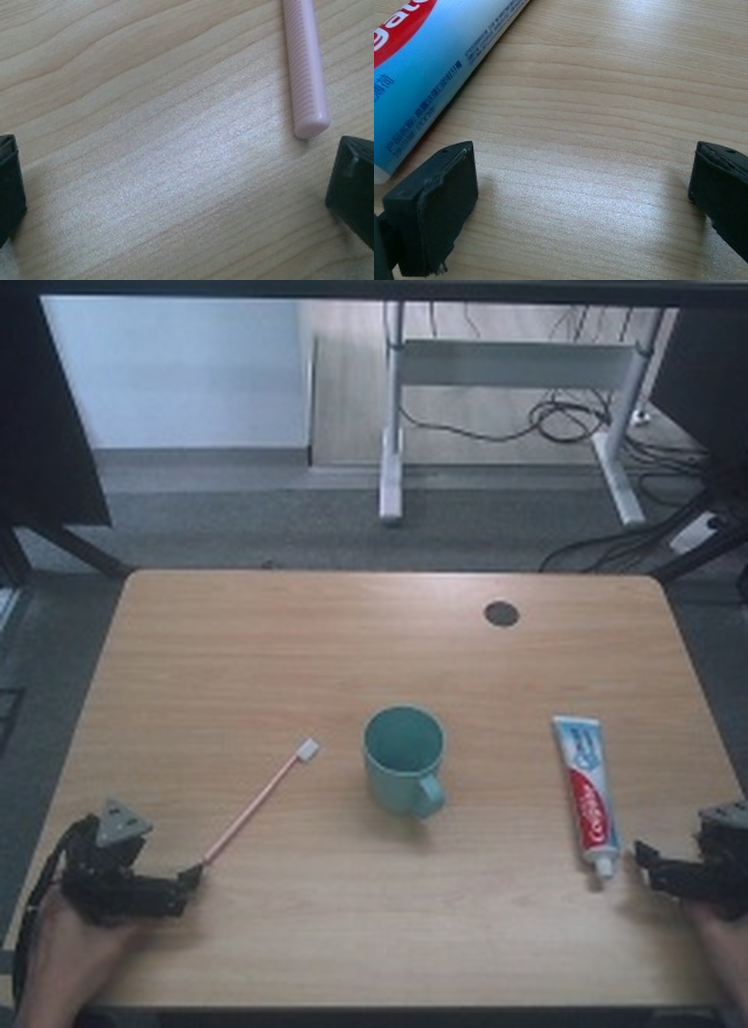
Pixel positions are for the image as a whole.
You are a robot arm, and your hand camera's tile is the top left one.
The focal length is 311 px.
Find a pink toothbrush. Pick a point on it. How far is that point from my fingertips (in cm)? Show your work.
Where the fingertips would meet: at (183, 156), depth ≈ 11.2 cm
Pink toothbrush: at (304, 59), depth ≈ 10.7 cm
Forward = object depth − fingertip depth = 10.7 − 11.2 = -0.5 cm
Right of the fingertips ≈ 4.2 cm
Down from the fingertips ≈ -3.4 cm
Straight-line distance = √(forward² + right² + down²) = √((-0.5)² + 4.2² + (-3.4)²) = 5.4 cm
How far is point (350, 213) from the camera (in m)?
0.08
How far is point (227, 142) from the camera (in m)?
0.11
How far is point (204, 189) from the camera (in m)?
0.10
